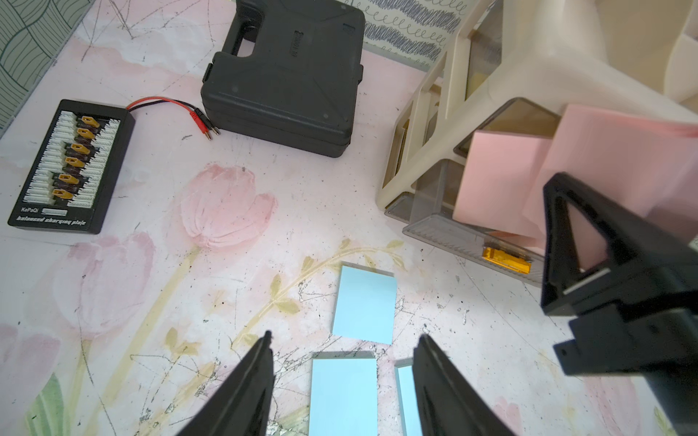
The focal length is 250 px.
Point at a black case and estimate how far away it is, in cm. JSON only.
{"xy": [280, 96], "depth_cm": 30.2}
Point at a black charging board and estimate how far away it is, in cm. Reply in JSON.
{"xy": [81, 211], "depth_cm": 25.6}
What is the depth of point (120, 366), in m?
0.241
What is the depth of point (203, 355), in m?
0.260
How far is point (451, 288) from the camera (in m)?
0.355
